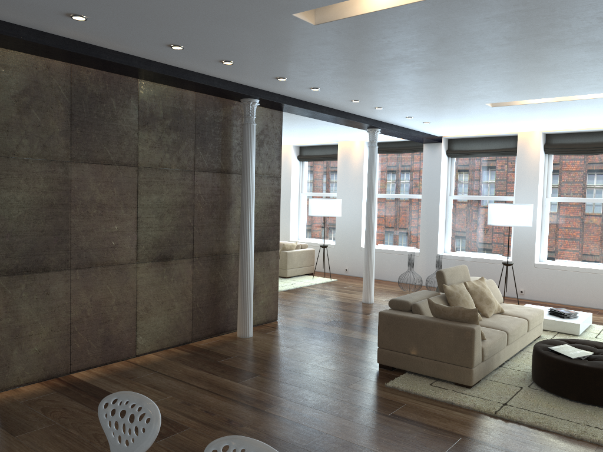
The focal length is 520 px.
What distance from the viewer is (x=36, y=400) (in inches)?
170

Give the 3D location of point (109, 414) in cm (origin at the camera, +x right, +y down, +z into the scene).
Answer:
(-85, 84, 233)

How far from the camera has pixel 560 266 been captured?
29.8 ft

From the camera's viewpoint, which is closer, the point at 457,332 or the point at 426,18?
the point at 426,18

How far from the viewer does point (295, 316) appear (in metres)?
7.58

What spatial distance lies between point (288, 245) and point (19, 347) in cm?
697

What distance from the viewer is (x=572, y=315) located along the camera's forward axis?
711 centimetres

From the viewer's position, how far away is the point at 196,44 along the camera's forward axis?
4.40 m

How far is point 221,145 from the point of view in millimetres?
6298

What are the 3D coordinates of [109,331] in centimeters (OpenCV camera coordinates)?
(-193, 106, 525)

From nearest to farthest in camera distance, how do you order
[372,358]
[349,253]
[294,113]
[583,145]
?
[372,358] < [294,113] < [583,145] < [349,253]

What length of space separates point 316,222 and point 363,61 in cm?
804

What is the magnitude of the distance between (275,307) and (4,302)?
11.8ft

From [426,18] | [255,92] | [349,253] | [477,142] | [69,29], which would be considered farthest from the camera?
[349,253]

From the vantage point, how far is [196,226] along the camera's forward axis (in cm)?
606

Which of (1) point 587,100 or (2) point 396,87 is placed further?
(1) point 587,100

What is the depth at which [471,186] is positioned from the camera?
34.0 feet

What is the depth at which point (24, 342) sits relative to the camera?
4.59m

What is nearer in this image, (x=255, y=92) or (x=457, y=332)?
(x=457, y=332)

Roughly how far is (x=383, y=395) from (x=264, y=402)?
105 cm

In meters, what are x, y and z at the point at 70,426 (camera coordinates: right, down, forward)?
(-1.70, 1.48, 3.84)

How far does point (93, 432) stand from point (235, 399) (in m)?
1.16

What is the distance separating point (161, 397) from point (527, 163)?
25.1 feet
